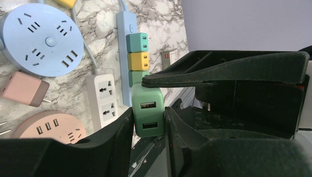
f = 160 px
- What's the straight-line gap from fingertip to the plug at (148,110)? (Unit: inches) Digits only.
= 0.8
